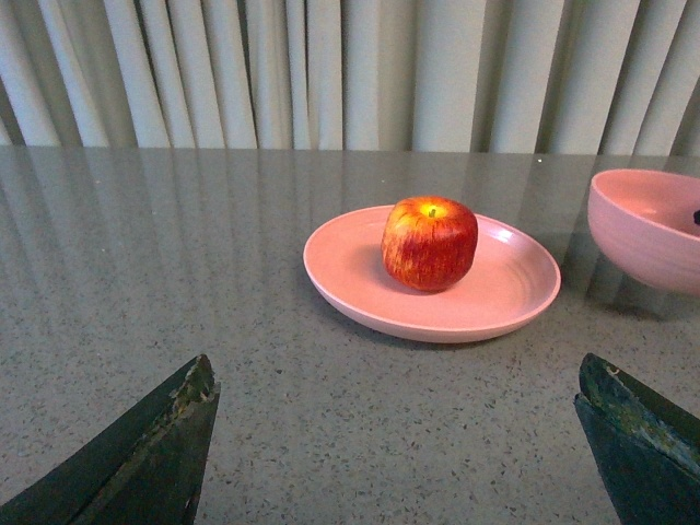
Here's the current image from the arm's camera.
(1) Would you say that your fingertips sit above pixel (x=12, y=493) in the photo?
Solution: Yes.
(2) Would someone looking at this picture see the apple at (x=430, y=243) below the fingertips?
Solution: No.
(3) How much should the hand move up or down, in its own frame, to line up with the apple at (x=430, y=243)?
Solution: 2.5 inches down.
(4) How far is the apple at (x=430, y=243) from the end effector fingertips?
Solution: 8.1 inches.
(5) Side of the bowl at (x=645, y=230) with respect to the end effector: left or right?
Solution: Right.
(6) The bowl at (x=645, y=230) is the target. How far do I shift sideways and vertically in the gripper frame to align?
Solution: 7.0 inches right and 1.8 inches down.
